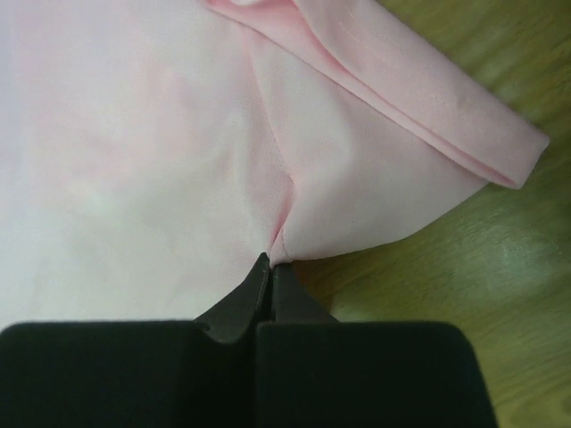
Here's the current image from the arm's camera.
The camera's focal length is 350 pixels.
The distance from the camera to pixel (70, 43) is 19.6 cm.
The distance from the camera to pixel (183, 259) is 18.8 cm.
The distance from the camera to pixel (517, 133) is 13.1 cm.
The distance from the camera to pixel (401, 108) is 13.9 cm.
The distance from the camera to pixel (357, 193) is 14.8 cm.
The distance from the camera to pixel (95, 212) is 20.4 cm.
